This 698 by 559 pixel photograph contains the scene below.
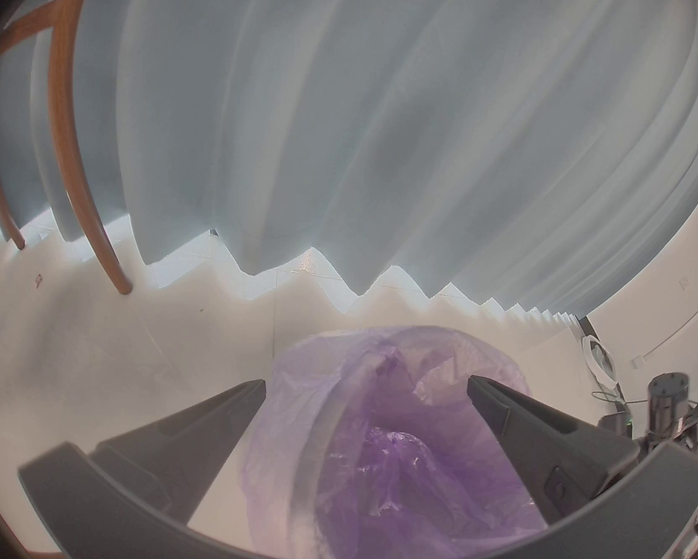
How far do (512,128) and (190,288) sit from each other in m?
0.627

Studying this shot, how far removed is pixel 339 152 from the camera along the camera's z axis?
10.52 inches

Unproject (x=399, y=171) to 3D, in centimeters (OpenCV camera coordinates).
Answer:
(7.5, -16.2, 29.9)

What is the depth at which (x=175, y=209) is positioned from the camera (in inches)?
10.51

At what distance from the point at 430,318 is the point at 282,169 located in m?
0.506

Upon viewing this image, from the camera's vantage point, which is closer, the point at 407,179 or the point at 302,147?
the point at 302,147

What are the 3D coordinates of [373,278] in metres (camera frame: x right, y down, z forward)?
(0.047, -0.002, 0.408)

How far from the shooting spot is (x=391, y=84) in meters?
0.209

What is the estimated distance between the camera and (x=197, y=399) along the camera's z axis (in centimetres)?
24.6

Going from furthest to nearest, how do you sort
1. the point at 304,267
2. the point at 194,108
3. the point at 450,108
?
the point at 304,267 > the point at 450,108 > the point at 194,108

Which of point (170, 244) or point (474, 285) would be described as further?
point (474, 285)

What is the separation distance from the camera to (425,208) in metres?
0.306

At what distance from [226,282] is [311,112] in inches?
12.17

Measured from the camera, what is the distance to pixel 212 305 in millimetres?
331

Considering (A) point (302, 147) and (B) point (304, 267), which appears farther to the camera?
(B) point (304, 267)

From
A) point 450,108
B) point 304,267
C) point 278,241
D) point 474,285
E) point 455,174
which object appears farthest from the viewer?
point 474,285

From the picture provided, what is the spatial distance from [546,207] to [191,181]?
28.22 inches

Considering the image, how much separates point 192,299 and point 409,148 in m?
0.414

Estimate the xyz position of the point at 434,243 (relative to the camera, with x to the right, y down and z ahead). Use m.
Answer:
(0.193, -0.080, 0.465)

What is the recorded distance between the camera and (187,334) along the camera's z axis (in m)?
0.286

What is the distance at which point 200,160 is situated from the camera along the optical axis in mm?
246

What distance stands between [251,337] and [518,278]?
69.3 centimetres

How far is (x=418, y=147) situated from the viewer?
0.879ft
